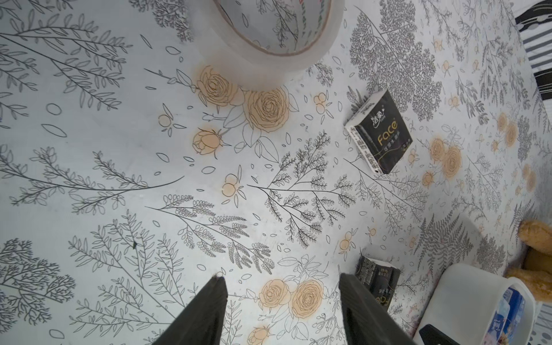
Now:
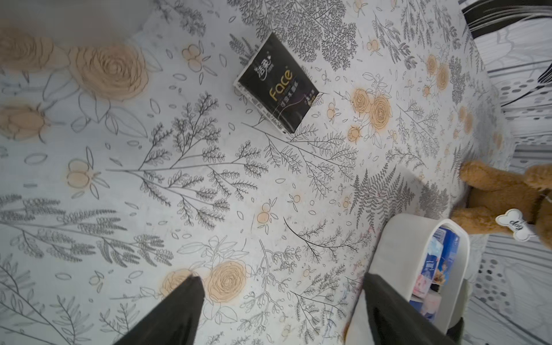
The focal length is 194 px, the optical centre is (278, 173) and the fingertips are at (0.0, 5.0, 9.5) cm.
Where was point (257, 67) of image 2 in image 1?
[373, 116]
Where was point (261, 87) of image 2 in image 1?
[372, 133]
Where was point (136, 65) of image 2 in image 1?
[283, 106]
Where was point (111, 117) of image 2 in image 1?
[259, 144]
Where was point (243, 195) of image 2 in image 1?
[333, 221]
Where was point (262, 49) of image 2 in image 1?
[379, 103]
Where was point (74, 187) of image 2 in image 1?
[225, 195]
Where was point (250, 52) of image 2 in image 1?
[359, 101]
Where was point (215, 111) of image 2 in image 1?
[327, 146]
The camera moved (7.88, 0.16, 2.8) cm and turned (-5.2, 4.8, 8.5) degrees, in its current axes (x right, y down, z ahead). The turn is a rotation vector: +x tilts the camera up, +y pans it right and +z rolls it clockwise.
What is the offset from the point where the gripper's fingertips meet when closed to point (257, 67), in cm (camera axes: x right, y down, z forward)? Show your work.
In image 1: (373, 116)
Lens distortion: small
With the camera's turn undone = (373, 116) rotated by (5.2, -4.8, -8.5) degrees = (346, 86)
Parallax in x = 346 - 257 = 89 px
Pixels from centre = 346 - 278 = 68 px
Depth = (focal length * move right - pixels from centre * move ahead) / parallax = (194 * 7.88 - 68 * 2.8) / 89 = (1528.72 - 190.4) / 89 = 1338.32 / 89 = 15.0 cm
Right of the camera ≈ -1.6 cm
Down from the camera ≈ -7.7 cm
Offset = (right, down, depth) - fingertips = (-1.6, -7.7, 15.0) - (0.0, 5.0, 9.5) = (-1.6, -12.7, 5.5) cm
Would closing now pinch that exact spot? no
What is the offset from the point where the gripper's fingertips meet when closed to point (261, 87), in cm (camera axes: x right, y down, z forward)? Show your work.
In image 1: (372, 133)
Lens distortion: small
With the camera's turn undone = (372, 133) rotated by (5.2, -4.8, -8.5) degrees = (347, 104)
Parallax in x = 347 - 261 = 86 px
Pixels from centre = 347 - 278 = 69 px
Depth = (focal length * move right - pixels from centre * move ahead) / parallax = (194 * 7.88 - 69 * 2.8) / 86 = (1528.72 - 193.2) / 86 = 1335.52 / 86 = 15.5 cm
Right of the camera ≈ -1.4 cm
Down from the camera ≈ -6.4 cm
Offset = (right, down, depth) - fingertips = (-1.4, -6.4, 15.5) - (0.0, 5.0, 9.5) = (-1.4, -11.4, 6.0) cm
Would closing now pinch that exact spot? no
